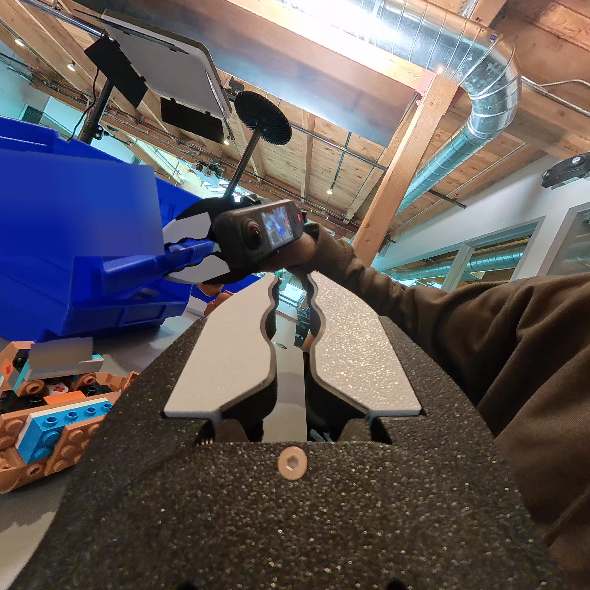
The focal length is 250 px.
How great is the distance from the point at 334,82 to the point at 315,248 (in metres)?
2.398

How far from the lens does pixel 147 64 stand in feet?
2.165

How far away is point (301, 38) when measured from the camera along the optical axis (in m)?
2.039

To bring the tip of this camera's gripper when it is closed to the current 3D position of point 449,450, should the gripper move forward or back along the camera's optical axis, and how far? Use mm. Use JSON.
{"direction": "back", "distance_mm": 89}

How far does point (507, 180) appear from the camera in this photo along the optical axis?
271.2cm

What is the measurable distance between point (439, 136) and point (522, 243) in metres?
1.667

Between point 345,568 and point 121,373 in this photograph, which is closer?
point 345,568

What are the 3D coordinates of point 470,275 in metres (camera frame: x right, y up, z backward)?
(2.905, 0.318, -4.094)

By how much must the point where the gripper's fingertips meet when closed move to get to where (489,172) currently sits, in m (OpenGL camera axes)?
(2.377, 1.488, -2.882)

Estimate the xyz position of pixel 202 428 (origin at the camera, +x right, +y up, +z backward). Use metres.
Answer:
(-0.022, -0.033, -0.060)

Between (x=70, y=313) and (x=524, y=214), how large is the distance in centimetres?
310.3

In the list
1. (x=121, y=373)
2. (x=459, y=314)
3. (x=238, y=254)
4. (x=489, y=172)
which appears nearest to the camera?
(x=238, y=254)

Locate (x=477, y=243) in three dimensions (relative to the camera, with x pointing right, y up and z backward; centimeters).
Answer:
(206.3, 57.7, -279.1)

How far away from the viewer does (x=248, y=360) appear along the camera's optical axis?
7.8 cm

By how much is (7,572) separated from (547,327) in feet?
1.352

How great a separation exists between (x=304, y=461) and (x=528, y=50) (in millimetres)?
3014

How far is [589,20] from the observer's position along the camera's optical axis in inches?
64.17

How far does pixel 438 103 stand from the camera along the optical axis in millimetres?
1802

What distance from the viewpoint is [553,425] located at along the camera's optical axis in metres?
0.209

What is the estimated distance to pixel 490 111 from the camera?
1.640 metres

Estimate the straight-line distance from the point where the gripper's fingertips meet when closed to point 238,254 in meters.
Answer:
0.074

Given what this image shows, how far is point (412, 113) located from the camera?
223.8cm

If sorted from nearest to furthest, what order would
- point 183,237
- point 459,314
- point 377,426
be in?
point 377,426
point 183,237
point 459,314

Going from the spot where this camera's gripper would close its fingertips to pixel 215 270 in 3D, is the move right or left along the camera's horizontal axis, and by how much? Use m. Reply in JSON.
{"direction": "left", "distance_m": 0.094}

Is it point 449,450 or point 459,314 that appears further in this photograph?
point 459,314

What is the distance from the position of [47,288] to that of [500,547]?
0.903ft

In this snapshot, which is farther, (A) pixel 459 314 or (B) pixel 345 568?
(A) pixel 459 314
